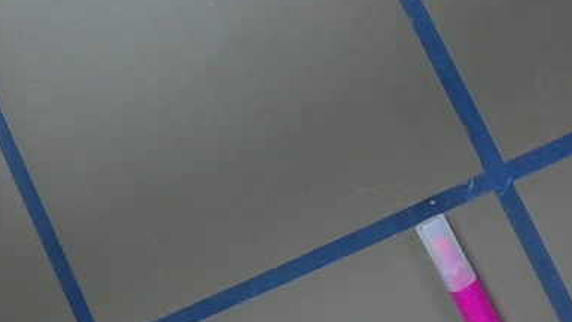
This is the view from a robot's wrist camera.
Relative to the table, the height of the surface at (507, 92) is 0 millimeters.
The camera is 358 millimeters above the table.
